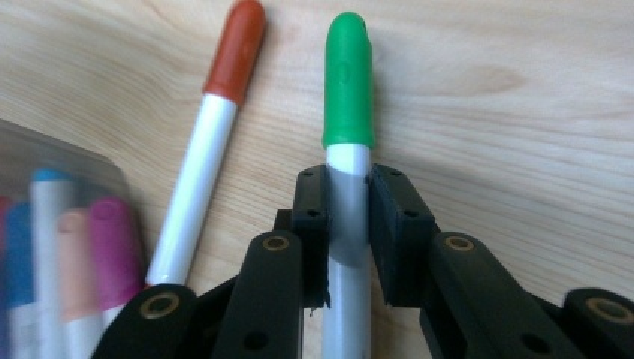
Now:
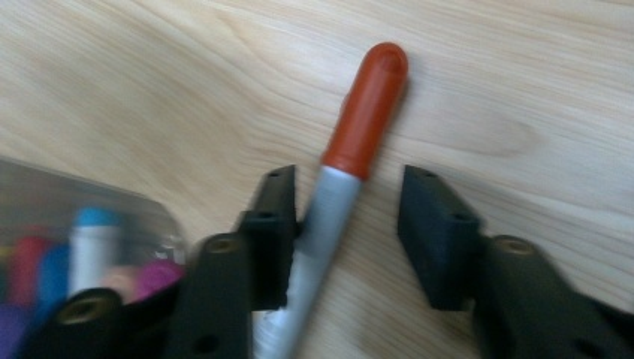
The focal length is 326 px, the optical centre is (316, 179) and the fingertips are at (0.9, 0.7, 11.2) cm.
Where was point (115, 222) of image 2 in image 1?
[69, 177]
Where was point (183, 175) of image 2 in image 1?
[124, 133]
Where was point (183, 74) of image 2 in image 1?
[116, 52]
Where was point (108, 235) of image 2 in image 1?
[63, 188]
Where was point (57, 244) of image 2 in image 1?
[20, 202]
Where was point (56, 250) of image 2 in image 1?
[19, 206]
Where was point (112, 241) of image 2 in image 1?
[67, 192]
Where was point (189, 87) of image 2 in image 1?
[122, 62]
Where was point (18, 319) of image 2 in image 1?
out of view
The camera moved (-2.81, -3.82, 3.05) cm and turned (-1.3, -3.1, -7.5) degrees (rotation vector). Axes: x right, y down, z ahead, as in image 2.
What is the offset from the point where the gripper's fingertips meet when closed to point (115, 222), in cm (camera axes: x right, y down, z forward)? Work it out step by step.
Same point in image 1: (69, 177)
Lens distortion: small
Corrected for the turn = (69, 177) rotated by (1.3, 3.1, 7.5) degrees = (98, 140)
Disparity in y = 140 − 222 = -82 px
Pixels from centre = 140 − 179 = -39 px
Depth = (focal length × move down − pixels from centre × move ahead) / disparity = (326 × (-3.82) − (-39) × 3.05) / (-82) = (-1245.32 − (-118.95)) / (-82) = -1126.37 / (-82) = 13.7 cm
Right of the camera = (x − centre x) × depth / focal length = (115 − 316) × 13.7 / 326 = -8.4 cm
Down from the camera = (y − centre y) × depth / focal length = (222 − 179) × 13.7 / 326 = 1.8 cm
Offset = (right, down, depth) − fingertips = (-8.4, 1.8, 13.7) − (0.9, 0.7, 11.2) = (-9.3, 1.1, 2.5) cm
Is that point where the fingertips would close? no
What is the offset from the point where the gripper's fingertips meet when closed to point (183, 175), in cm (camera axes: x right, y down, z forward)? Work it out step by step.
Same point in image 1: (124, 133)
Lens distortion: small
Corrected for the turn = (124, 133) rotated by (1.3, 3.1, 7.5) degrees = (154, 104)
Disparity in y = 104 − 175 = -71 px
Pixels from centre = 104 − 179 = -75 px
Depth = (focal length × move down − pixels from centre × move ahead) / disparity = (326 × (-3.82) − (-75) × 3.05) / (-71) = (-1245.32 − (-228.75)) / (-71) = -1016.57 / (-71) = 14.3 cm
Right of the camera = (x − centre x) × depth / focal length = (183 − 316) × 14.3 / 326 = -5.8 cm
Down from the camera = (y − centre y) × depth / focal length = (175 − 179) × 14.3 / 326 = -0.2 cm
Offset = (right, down, depth) − fingertips = (-5.8, -0.2, 14.3) − (0.9, 0.7, 11.2) = (-6.7, -0.9, 3.1) cm
Is that point where the fingertips would close? no
